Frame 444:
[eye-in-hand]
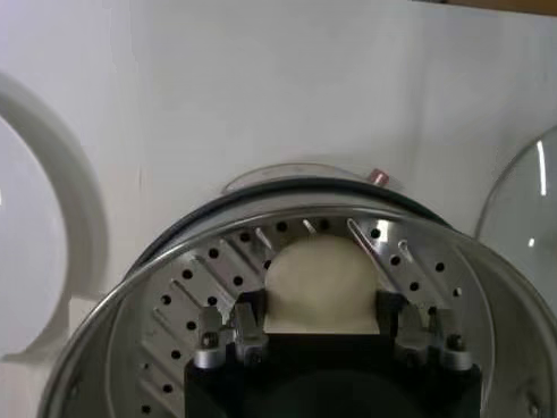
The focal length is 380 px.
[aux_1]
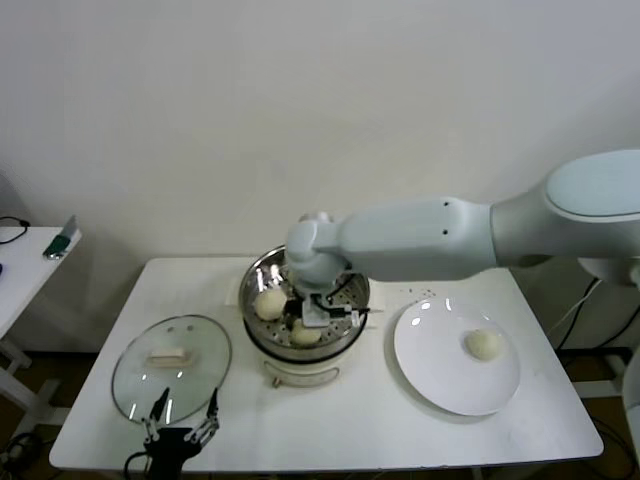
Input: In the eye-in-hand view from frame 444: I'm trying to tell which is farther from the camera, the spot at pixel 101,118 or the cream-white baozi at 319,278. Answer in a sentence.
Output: When the spot at pixel 101,118 and the cream-white baozi at 319,278 are compared by camera distance, the farther is the spot at pixel 101,118.
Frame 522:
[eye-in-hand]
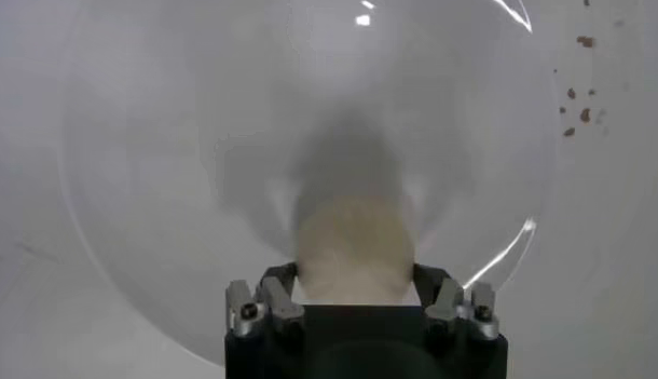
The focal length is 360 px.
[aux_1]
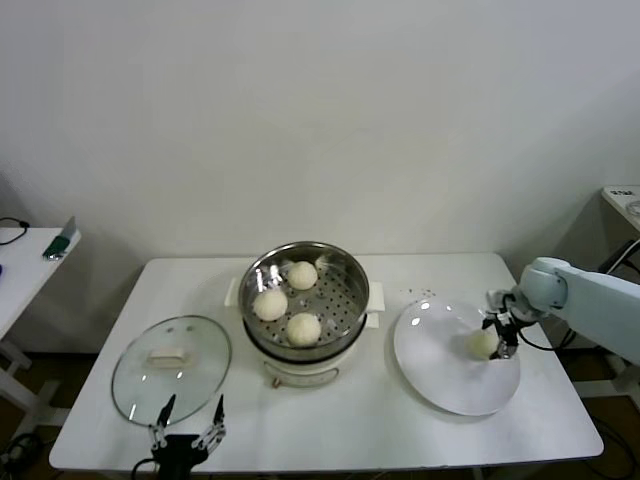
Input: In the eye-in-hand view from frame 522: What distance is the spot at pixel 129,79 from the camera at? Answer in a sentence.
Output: The range from the camera to the spot at pixel 129,79 is 0.223 meters.
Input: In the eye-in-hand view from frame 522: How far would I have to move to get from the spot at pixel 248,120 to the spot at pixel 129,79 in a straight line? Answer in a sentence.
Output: distance from the spot at pixel 248,120 to the spot at pixel 129,79 is roughly 0.075 meters
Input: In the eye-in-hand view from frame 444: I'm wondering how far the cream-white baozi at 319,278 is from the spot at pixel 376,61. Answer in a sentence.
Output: The estimated distance from the cream-white baozi at 319,278 to the spot at pixel 376,61 is 0.244 meters.
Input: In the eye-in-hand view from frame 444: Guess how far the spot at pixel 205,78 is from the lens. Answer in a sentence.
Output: The depth of the spot at pixel 205,78 is 0.363 meters.
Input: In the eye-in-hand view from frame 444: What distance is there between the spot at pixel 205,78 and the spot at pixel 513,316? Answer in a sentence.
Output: Going straight from the spot at pixel 205,78 to the spot at pixel 513,316 covers 0.321 meters.
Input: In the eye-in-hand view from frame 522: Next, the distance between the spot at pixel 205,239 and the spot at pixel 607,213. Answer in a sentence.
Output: As the crow flies, the spot at pixel 205,239 to the spot at pixel 607,213 is 0.306 meters.
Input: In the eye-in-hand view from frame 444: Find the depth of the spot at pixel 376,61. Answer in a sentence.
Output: The distance from the camera to the spot at pixel 376,61 comes out to 0.367 meters.
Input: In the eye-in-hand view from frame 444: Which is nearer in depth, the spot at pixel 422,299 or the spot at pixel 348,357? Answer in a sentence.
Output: Between the spot at pixel 348,357 and the spot at pixel 422,299, the nearer to the camera turns out to be the spot at pixel 348,357.
